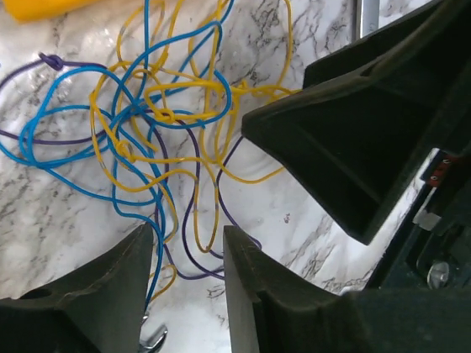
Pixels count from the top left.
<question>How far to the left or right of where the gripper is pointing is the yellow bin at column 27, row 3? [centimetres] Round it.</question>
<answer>6 centimetres left</answer>
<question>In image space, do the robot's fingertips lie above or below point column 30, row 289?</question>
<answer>above</answer>
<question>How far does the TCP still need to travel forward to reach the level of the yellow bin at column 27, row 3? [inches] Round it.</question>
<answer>2 inches</answer>
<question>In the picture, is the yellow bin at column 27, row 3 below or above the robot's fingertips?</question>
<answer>above</answer>
